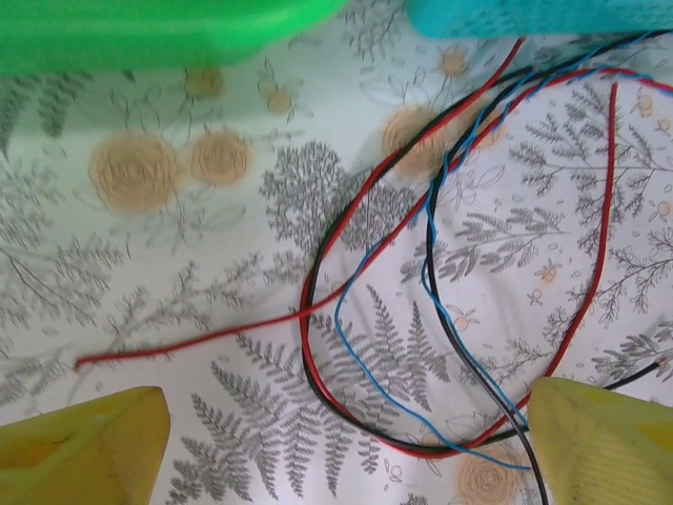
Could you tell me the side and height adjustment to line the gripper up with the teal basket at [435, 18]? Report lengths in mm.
45 right and 89 up
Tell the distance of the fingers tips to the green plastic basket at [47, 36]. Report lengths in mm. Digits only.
121
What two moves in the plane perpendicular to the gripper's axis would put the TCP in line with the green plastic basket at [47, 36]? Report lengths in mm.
79 left and 77 up
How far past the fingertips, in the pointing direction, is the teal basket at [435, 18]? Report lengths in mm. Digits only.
162
